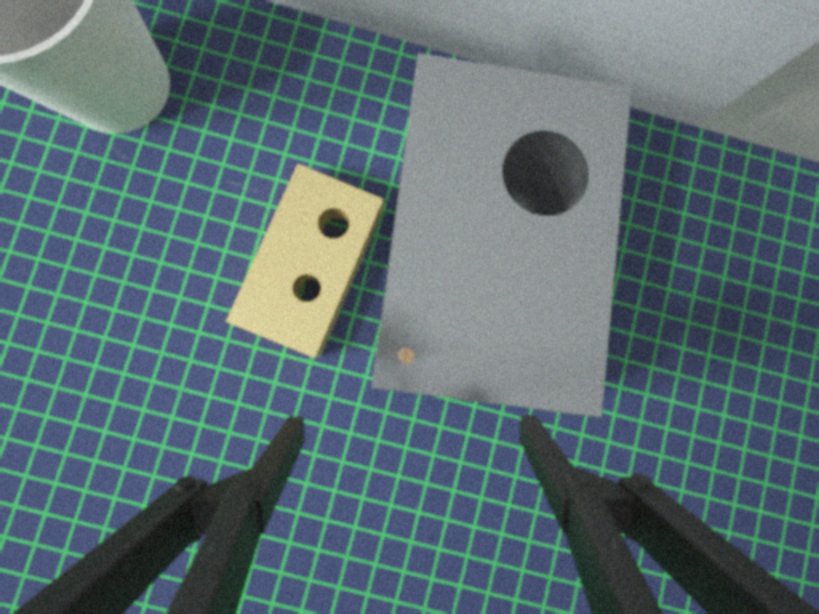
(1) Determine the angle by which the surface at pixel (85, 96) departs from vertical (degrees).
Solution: 9
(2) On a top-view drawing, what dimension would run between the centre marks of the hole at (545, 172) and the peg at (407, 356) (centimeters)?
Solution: 10.8
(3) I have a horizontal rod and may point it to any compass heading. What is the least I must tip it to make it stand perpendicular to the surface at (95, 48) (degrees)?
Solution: 9
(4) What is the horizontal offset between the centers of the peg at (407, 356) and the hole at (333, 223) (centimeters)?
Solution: 8.1
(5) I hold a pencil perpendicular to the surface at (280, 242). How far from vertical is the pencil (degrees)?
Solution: 0
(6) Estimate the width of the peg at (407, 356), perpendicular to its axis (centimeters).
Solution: 0.6
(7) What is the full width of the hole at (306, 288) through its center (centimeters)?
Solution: 1.6
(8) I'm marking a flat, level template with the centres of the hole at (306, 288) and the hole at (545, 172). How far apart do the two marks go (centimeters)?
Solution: 12.8
